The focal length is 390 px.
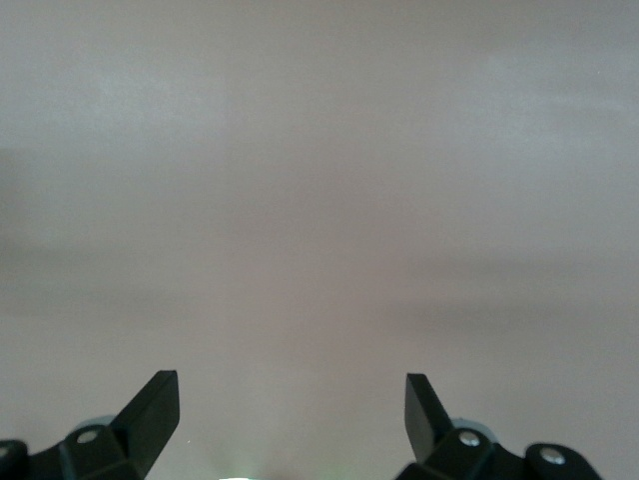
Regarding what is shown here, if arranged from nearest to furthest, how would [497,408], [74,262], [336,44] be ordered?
[336,44], [74,262], [497,408]

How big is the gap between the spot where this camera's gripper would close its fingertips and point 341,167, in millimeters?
419

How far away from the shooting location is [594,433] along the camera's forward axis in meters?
0.631

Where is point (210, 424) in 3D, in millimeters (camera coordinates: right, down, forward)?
(-183, 299, 628)

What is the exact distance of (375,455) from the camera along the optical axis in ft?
2.098

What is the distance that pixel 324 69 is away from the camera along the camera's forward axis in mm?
522

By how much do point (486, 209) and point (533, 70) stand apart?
0.645ft

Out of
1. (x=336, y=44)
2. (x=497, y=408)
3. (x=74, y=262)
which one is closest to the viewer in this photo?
(x=336, y=44)

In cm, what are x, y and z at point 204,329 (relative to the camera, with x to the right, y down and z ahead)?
(-18.2, 13.6, 59.5)

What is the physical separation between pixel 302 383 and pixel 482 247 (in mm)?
348

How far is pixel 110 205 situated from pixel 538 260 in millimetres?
636

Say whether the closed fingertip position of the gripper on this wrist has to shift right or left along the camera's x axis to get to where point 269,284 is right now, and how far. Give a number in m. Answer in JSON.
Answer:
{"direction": "left", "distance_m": 0.069}

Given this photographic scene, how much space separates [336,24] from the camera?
51.0 centimetres

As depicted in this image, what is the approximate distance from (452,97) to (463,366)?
15.96 inches

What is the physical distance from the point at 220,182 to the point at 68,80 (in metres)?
0.245

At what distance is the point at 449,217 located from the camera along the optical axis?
561 mm

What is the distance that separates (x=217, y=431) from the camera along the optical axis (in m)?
0.631

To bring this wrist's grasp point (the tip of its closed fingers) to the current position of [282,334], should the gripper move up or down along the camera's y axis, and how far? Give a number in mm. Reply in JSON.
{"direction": "down", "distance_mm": 84}

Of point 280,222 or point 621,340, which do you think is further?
point 621,340

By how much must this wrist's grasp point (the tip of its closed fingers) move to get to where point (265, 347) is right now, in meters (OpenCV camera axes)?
(-0.078, 0.105, 0.437)

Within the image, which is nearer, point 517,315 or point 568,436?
point 517,315

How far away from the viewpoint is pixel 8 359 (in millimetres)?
604

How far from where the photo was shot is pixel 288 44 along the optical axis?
0.515 meters

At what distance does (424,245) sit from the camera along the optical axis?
569mm

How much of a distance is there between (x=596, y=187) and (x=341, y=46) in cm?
41.4

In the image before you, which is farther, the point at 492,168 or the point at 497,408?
the point at 497,408

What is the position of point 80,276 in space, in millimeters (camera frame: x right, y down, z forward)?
(-365, 53, 578)
